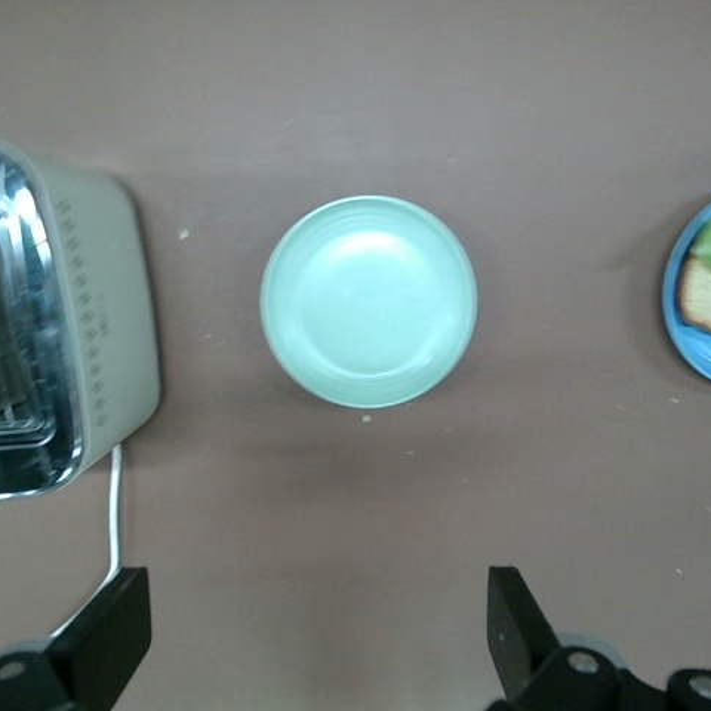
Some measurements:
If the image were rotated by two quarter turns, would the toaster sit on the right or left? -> right
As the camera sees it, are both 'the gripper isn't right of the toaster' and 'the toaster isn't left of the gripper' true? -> no
